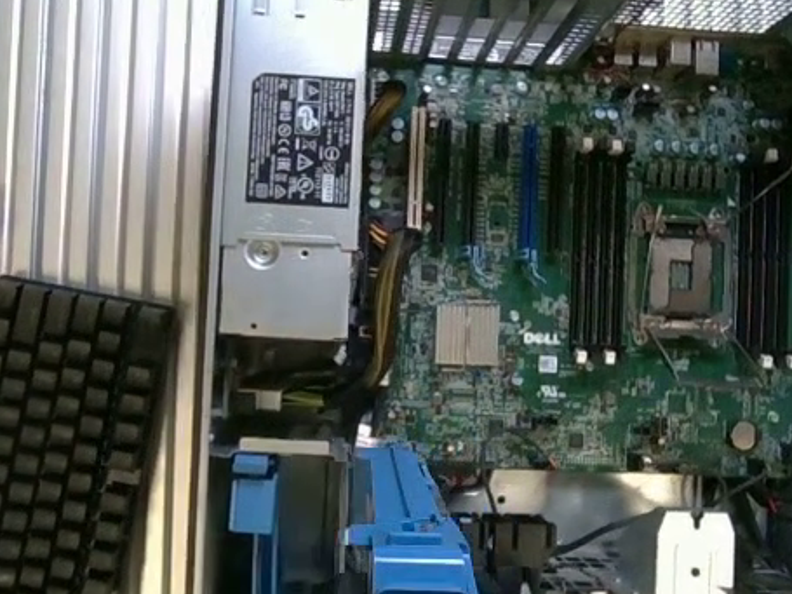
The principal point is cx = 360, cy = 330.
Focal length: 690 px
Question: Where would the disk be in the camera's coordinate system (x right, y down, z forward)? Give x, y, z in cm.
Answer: (0.8, 3.9, 11.5)

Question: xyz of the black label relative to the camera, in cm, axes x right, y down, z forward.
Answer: (-2.9, -8.1, 33.8)

